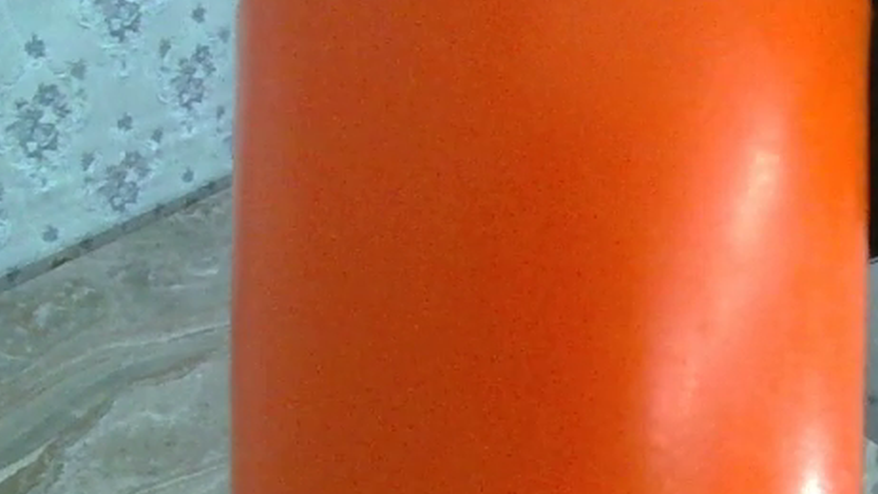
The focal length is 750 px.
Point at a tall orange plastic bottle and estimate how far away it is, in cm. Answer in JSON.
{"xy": [552, 92], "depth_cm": 4.9}
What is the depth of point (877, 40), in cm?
13.2
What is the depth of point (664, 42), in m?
0.05
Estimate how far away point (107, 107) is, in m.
0.47
